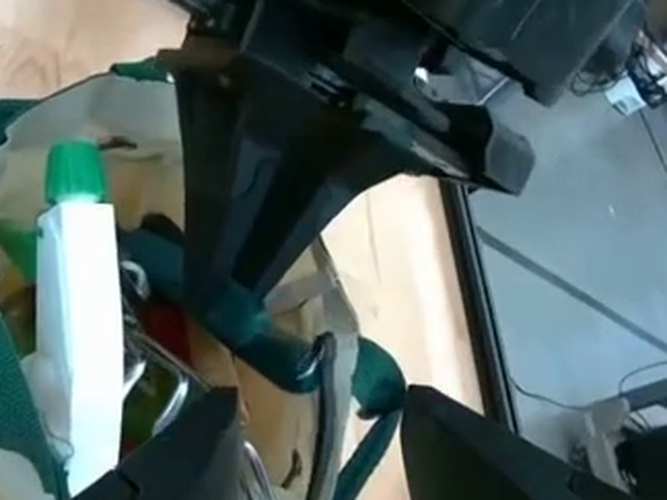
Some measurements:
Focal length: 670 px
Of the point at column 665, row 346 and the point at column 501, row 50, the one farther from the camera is the point at column 665, row 346.
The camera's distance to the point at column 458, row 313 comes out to 60.3 centimeters.
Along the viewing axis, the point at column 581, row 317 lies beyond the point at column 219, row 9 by 276.2 centimeters.
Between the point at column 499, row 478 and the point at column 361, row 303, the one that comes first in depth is the point at column 499, row 478.
